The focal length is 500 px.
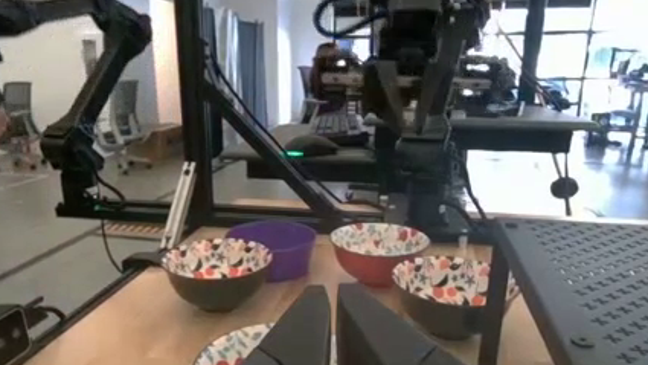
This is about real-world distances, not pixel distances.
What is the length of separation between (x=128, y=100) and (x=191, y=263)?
4476 mm

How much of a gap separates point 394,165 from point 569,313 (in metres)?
0.812

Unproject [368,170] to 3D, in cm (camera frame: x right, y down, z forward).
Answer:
(9.2, -2.4, 108.5)

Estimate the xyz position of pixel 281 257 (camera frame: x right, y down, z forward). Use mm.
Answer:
(-52, 89, 582)

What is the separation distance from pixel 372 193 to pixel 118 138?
406.7 cm

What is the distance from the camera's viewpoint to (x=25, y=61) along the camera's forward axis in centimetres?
411.9

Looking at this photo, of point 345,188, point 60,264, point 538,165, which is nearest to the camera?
point 345,188

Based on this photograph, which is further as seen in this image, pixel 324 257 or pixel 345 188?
pixel 345 188

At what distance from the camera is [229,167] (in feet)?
3.879

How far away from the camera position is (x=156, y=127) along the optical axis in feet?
15.962

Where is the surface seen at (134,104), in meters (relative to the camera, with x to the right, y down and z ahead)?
(-1.817, -0.741, 4.682)

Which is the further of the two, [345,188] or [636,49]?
[636,49]

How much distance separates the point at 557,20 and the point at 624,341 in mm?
4920

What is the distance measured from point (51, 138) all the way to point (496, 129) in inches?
32.59

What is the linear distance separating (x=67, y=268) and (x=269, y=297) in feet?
8.609

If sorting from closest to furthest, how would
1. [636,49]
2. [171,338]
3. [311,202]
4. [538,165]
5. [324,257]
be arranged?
[171,338] → [324,257] → [311,202] → [538,165] → [636,49]

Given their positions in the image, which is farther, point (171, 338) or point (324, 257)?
point (324, 257)

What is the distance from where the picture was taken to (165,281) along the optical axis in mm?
594

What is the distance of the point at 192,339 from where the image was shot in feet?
1.519

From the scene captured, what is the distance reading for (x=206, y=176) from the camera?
0.795 m

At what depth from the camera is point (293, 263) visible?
0.593 metres

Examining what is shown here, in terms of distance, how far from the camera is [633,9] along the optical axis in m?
4.513

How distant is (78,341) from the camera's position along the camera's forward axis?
0.454m
